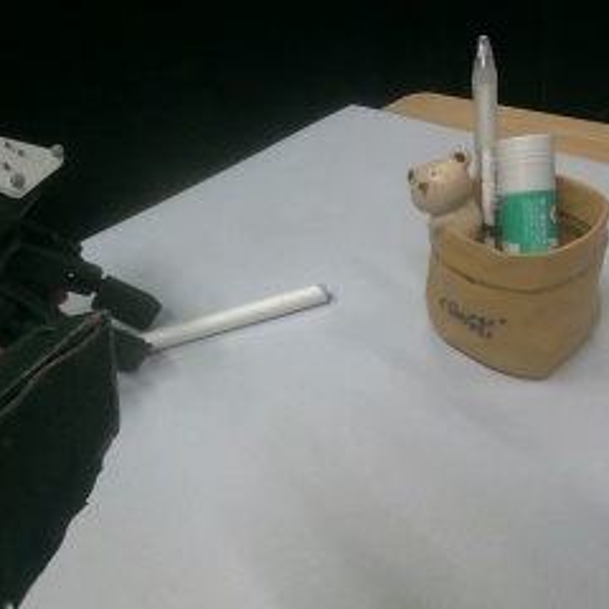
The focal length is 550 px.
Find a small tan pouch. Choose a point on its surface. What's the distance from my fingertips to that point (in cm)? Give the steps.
Where the fingertips would meet: at (357, 336), depth ≈ 11.2 cm
Small tan pouch: at (513, 305), depth ≈ 24.2 cm
Forward = object depth − fingertip depth = 24.2 − 11.2 = 13.0 cm
Right of the fingertips ≈ 7.9 cm
Down from the fingertips ≈ -0.6 cm
Straight-line distance = √(forward² + right² + down²) = √(13.0² + 7.9² + (-0.6)²) = 15.2 cm
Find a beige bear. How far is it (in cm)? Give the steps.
Pixel: (440, 181)
Edges: (412, 201), (472, 191)
Size in the image = √((472 − 412)² + (201 − 191)²) = 61 px
Actual size ≈ 2.7 cm
Depth = focal length × actual size ÷ size in the image = 550 × 2.7 ÷ 61 = 24.3 cm
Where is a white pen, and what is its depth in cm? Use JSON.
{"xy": [483, 72], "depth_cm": 26.3}
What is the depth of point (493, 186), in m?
0.268
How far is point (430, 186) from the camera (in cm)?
24.2
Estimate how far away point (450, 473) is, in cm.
24.1
